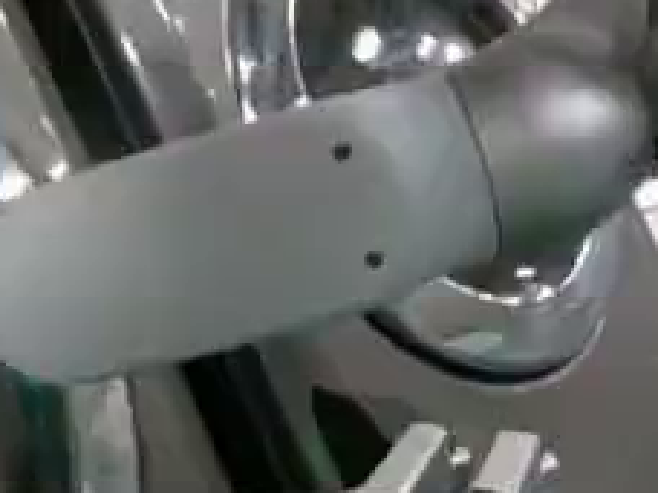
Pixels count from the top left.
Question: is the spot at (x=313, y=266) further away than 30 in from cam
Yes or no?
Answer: no

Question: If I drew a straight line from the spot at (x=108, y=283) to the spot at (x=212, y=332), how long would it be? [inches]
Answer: 1.6 in

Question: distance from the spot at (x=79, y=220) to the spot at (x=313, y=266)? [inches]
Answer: 3.3 in

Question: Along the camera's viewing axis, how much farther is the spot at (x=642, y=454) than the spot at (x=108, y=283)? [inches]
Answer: 31.1 in

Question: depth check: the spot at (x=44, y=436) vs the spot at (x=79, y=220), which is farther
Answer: the spot at (x=44, y=436)

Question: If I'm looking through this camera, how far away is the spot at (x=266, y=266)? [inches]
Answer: 12.9 in

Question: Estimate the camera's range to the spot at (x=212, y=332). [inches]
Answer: 13.1 in

